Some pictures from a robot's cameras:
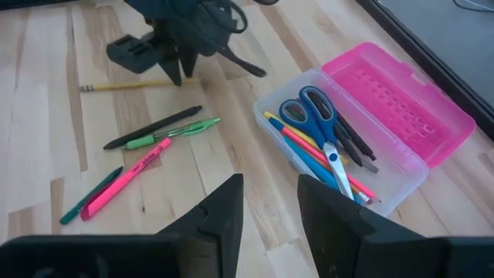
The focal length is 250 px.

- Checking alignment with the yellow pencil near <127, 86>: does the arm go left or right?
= left
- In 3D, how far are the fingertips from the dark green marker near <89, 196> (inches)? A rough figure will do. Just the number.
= 11
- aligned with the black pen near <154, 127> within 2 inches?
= no
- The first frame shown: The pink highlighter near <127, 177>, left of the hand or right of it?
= left
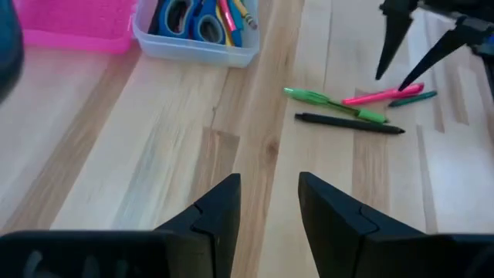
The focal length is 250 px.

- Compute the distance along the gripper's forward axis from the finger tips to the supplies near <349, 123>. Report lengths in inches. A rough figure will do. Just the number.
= 8
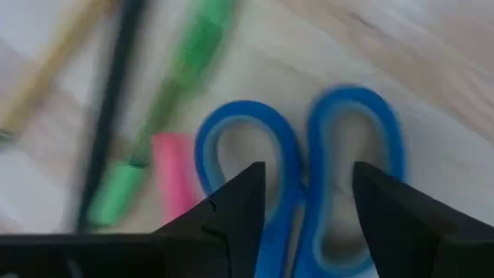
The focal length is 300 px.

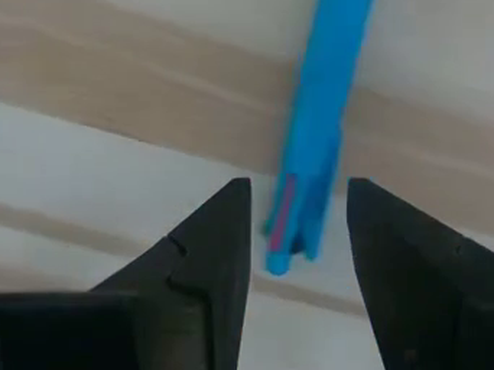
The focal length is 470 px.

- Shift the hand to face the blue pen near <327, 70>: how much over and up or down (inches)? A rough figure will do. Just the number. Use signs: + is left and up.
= [0, 1]
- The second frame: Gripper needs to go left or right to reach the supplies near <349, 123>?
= right
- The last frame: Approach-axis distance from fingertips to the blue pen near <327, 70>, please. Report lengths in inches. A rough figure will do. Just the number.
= 1
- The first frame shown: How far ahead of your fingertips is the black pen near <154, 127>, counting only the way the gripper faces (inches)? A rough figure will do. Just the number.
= 10
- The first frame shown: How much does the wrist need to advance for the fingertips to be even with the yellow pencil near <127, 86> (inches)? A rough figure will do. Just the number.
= 12
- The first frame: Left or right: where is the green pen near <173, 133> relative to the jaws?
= left
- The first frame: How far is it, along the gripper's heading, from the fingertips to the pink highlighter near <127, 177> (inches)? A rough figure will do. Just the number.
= 7
